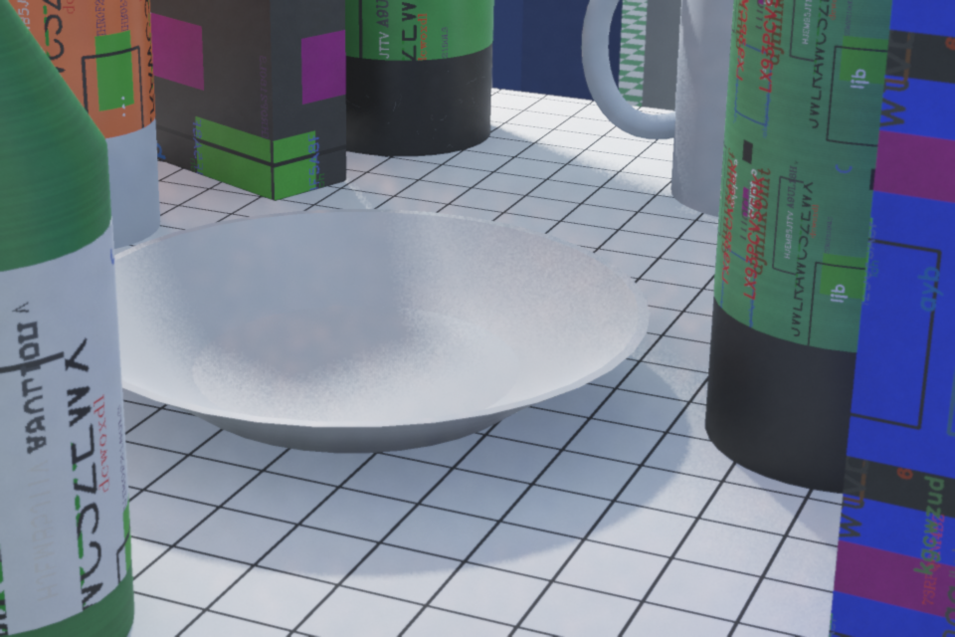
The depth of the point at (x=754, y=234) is 47 cm.
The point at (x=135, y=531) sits 46 cm from the camera.
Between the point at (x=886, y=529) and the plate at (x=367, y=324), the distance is 24 cm.
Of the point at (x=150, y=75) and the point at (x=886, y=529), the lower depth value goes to the point at (x=886, y=529).
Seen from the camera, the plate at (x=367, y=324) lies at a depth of 58 cm.
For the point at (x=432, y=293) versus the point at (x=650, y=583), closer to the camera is the point at (x=650, y=583).
